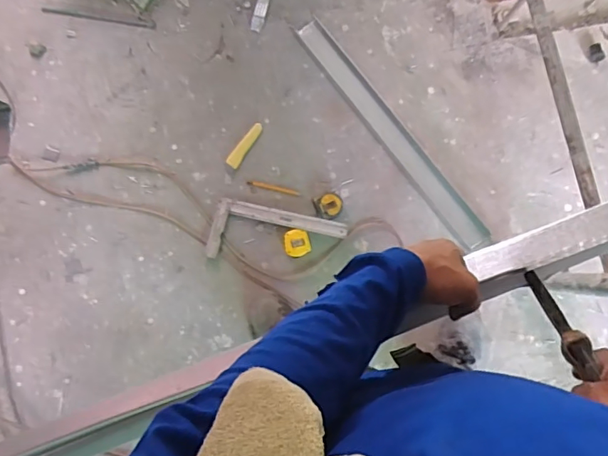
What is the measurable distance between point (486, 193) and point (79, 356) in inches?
43.17

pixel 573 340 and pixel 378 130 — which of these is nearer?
pixel 573 340

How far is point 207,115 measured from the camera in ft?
4.331

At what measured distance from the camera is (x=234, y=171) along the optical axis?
4.194ft

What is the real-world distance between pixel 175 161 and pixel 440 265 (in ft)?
3.276

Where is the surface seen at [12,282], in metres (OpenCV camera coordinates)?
(-0.762, 0.142, 1.283)

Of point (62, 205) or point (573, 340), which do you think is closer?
point (573, 340)

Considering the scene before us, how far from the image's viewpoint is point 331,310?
385mm

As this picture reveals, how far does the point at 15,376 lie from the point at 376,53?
1.232m

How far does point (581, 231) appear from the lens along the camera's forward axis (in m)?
0.454

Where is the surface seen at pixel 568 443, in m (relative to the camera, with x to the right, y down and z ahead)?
(0.127, 0.103, 0.235)

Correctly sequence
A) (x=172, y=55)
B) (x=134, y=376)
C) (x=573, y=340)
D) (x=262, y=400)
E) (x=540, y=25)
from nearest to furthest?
(x=262, y=400) → (x=573, y=340) → (x=540, y=25) → (x=134, y=376) → (x=172, y=55)

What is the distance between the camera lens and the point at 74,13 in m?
1.368

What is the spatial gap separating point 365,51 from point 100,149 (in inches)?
29.51

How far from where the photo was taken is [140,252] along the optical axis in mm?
1265

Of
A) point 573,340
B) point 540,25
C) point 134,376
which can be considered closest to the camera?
point 573,340

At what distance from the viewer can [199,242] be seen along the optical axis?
1.254 meters

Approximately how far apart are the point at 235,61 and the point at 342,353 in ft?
3.730

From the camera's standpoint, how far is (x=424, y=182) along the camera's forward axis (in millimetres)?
1249

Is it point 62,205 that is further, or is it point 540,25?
point 62,205

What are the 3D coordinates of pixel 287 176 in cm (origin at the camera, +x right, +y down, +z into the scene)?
(-4.3, -13.4, 127.2)

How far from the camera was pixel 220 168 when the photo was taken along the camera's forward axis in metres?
1.287

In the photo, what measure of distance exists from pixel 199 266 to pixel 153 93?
483mm
